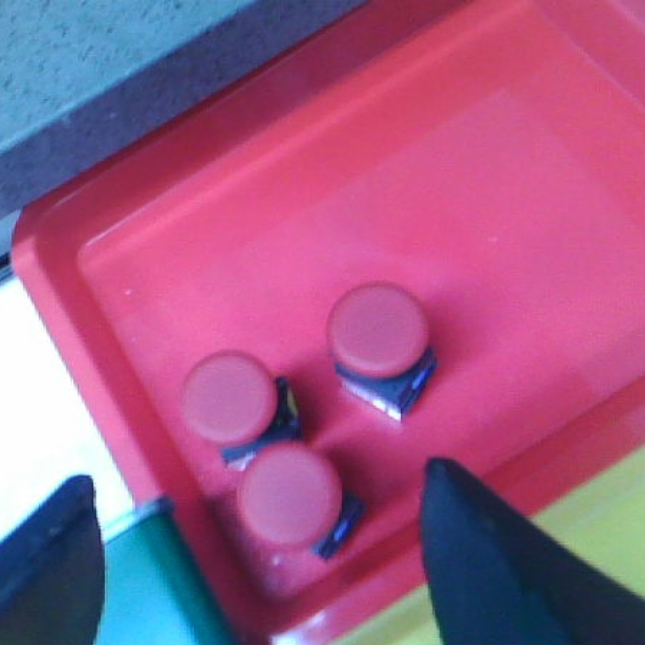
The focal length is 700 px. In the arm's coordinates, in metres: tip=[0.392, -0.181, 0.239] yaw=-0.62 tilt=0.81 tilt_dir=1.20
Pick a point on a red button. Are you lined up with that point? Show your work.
Red button: at (377, 323)
Spot straight below the gripper: (380, 590)
Offset right in the picture ≈ 0.013 m
Offset up in the picture ≈ 0.089 m
Picture right, in the arm's axes = (cos(yaw), sin(yaw)) = (cos(-0.62), sin(-0.62)) = (0.814, -0.581)
Picture up, in the arm's axes = (-sin(yaw), cos(yaw)) = (0.581, 0.814)
Move = offset right × picture right + offset up × picture up = 0.013 × (0.814, -0.581) + 0.089 × (0.581, 0.814) = (0.062, 0.065) m
New position = tip + move = (0.392, -0.181) + (0.062, 0.065) = (0.454, -0.116) m
Distance to move = √(0.062² + 0.065²) = 0.090 m
Lined up (within 0.02 m)? 0.090 ≥ 0.02, so no
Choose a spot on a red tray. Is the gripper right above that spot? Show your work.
Red tray: at (504, 158)
Spot straight below the gripper: (380, 590)
Offset right in the picture ≈ 0.079 m
Offset up in the picture ≈ 0.200 m
Picture right, in the arm's axes = (cos(yaw), sin(yaw)) = (cos(-0.62), sin(-0.62)) = (0.814, -0.581)
Picture up, in the arm's axes = (-sin(yaw), cos(yaw)) = (0.581, 0.814)
Move = offset right × picture right + offset up × picture up = 0.079 × (0.814, -0.581) + 0.200 × (0.581, 0.814) = (0.181, 0.117) m
New position = tip + move = (0.392, -0.181) + (0.181, 0.117) = (0.573, -0.064) m
Distance to move = √(0.181² + 0.117²) = 0.216 m
Lined up (within 0.02 m)? 0.216 ≥ 0.02, so no
